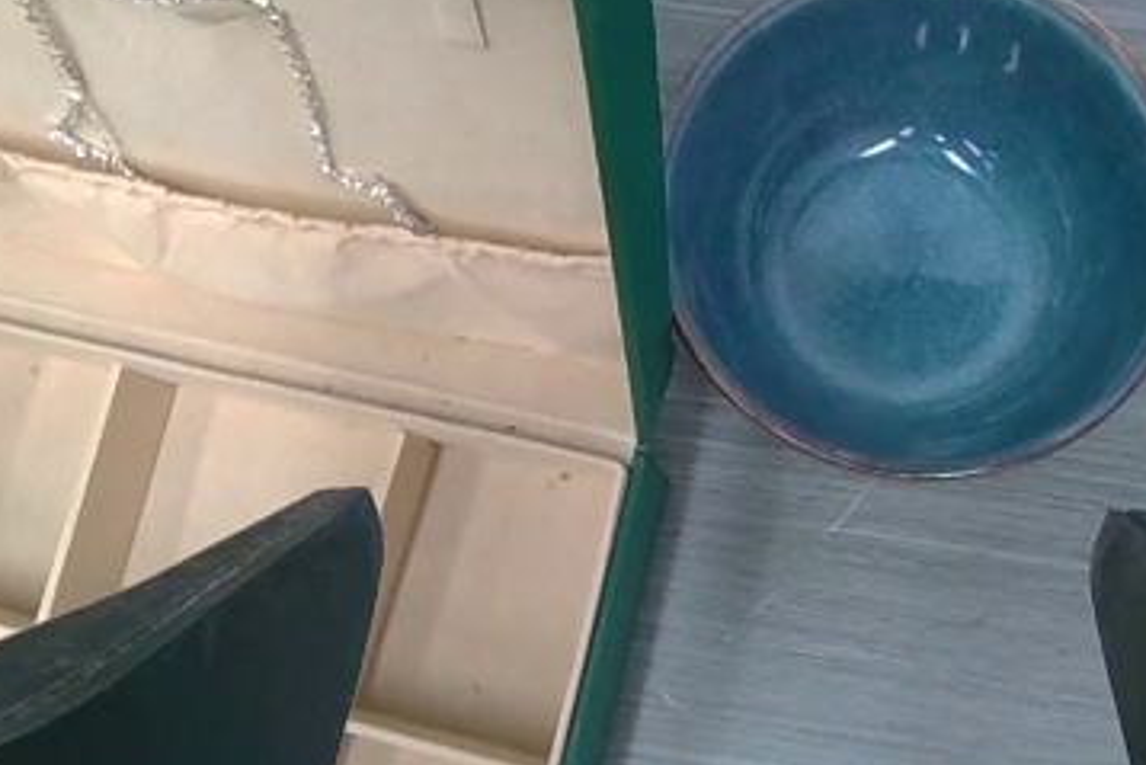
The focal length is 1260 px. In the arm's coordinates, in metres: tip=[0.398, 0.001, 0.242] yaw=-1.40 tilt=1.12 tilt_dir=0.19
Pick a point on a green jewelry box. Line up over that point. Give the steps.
Green jewelry box: pixel (321, 4)
Spot straight below the gripper: (762, 634)
Gap right in the image ≈ -0.073 m
Gap up in the image ≈ 0.098 m
Image right, in the arm's axes = (cos(yaw), sin(yaw)) = (cos(-1.40), sin(-1.40)) = (0.170, -0.985)
Image up, in the arm's axes = (-sin(yaw), cos(yaw)) = (0.985, 0.170)
Move = gap right * image right + gap up * image up = -0.073 * (0.170, -0.985) + 0.098 * (0.985, 0.170) = (0.084, 0.089) m
Target = tip + move = (0.398, 0.001) + (0.084, 0.089) = (0.482, 0.090) m
Distance to move = sqrt(0.084^2 + 0.089^2) = 0.122 m
Lined up before moving (within 0.02 m)? 0.122 >= 0.02, so no
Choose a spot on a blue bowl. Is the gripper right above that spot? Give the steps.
Blue bowl: pixel (933, 193)
Spot straight below the gripper: (762, 634)
Gap right in the image ≈ 0.051 m
Gap up in the image ≈ 0.129 m
Image right, in the arm's axes = (cos(yaw), sin(yaw)) = (cos(-1.40), sin(-1.40)) = (0.170, -0.985)
Image up, in the arm's axes = (-sin(yaw), cos(yaw)) = (0.985, 0.170)
Move = gap right * image right + gap up * image up = 0.051 * (0.170, -0.985) + 0.129 * (0.985, 0.170) = (0.136, -0.028) m
Target = tip + move = (0.398, 0.001) + (0.136, -0.028) = (0.534, -0.027) m
Distance to move = sqrt(0.136^2 + (-0.028)^2) = 0.139 m
Lined up (within 0.02 m)? 0.139 >= 0.02, so no
